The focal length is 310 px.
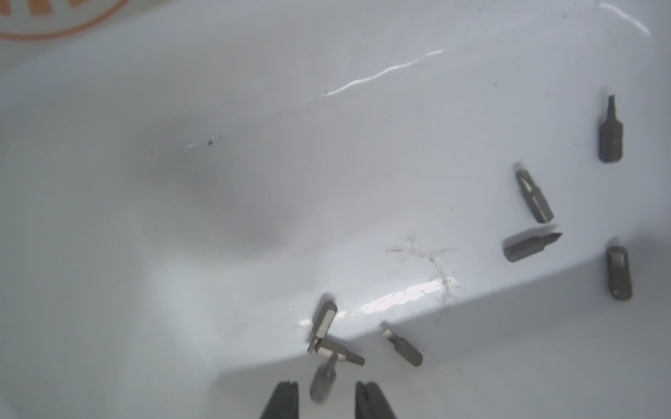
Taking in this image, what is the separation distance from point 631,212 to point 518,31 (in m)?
0.090

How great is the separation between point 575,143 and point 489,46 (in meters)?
0.053

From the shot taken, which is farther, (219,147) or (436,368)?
(436,368)

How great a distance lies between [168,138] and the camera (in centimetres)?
11.2

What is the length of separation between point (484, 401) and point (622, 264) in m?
0.085

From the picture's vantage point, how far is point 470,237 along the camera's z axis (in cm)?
13.8

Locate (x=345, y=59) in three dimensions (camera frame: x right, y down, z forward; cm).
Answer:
(0.3, -4.9, 10.8)

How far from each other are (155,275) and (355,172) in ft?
0.305

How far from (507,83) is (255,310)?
135 mm

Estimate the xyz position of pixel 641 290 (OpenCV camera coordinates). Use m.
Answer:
(0.136, 0.034, 0.147)

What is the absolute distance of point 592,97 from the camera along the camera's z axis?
0.128 meters

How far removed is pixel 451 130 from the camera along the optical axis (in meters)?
0.125

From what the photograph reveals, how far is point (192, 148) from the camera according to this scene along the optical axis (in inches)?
4.48

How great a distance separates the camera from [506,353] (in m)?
0.154

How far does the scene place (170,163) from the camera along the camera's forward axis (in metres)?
0.115

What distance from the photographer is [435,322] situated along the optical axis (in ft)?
0.482

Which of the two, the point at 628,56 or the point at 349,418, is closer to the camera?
the point at 628,56

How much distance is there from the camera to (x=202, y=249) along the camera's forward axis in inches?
4.94

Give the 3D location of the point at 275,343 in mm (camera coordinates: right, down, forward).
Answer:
(-28, 58, 140)

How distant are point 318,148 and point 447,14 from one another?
0.061 meters
